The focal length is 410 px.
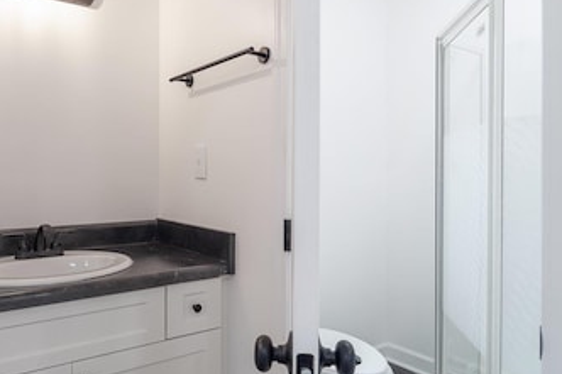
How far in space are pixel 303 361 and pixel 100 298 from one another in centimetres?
70

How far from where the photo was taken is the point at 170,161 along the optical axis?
71.0 inches

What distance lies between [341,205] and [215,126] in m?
1.28

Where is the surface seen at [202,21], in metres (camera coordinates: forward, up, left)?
(1.61, 0.65, 0.33)

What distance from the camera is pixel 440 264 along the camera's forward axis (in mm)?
2210

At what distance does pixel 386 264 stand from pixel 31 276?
2.18 metres

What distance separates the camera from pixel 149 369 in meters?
1.23

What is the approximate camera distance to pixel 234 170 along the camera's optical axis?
144 centimetres

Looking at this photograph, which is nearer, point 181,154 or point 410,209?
point 181,154

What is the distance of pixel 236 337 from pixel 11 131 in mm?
1155

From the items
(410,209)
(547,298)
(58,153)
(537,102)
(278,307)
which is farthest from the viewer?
(410,209)

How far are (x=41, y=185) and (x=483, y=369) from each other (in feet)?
6.29

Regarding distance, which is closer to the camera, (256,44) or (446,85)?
(256,44)

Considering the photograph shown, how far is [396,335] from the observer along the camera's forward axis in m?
2.79

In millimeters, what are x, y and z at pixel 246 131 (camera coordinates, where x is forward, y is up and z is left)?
(1389, 184, 134)

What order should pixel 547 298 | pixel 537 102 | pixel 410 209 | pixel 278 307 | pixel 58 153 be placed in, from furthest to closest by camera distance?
1. pixel 410 209
2. pixel 537 102
3. pixel 58 153
4. pixel 278 307
5. pixel 547 298

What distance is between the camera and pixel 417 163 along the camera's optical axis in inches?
107

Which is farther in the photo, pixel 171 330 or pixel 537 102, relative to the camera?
pixel 537 102

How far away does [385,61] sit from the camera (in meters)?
2.90

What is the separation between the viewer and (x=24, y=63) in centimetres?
148

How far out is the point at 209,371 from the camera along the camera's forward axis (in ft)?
4.55

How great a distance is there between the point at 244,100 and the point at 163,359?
891mm

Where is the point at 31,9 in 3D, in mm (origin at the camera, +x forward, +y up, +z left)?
(1496, 696, 987)
